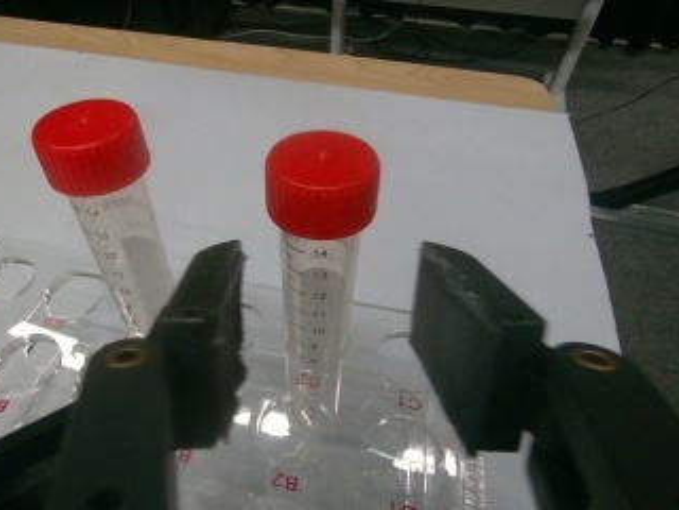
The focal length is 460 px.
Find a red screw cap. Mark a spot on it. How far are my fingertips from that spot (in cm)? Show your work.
Where the fingertips would meet: pixel (319, 281), depth ≈ 11.2 cm
Red screw cap: pixel (88, 143), depth ≈ 8.5 cm
Forward = object depth - fingertip depth = 8.5 - 11.2 = -2.7 cm
Right of the fingertips ≈ -4.5 cm
Down from the fingertips ≈ -2.7 cm
Straight-line distance = sqrt(forward^2 + right^2 + down^2) = sqrt((-2.7)^2 + (-4.5)^2 + (-2.7)^2) = 5.9 cm
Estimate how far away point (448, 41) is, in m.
1.83
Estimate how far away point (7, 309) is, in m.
0.13
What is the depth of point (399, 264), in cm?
23.2
